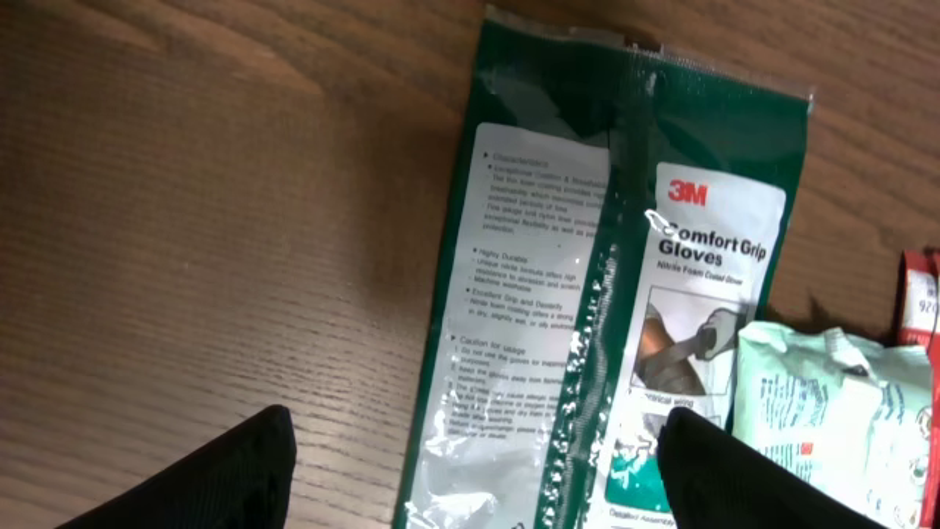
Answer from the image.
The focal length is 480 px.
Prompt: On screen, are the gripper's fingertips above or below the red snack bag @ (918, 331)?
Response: below

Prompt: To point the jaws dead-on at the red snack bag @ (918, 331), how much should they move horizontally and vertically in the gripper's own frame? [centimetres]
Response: 19.2 cm to the right, 4.2 cm down

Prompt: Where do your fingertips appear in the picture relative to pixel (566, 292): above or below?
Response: below

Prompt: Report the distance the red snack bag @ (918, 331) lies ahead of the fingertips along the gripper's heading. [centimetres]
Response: 10.0 cm

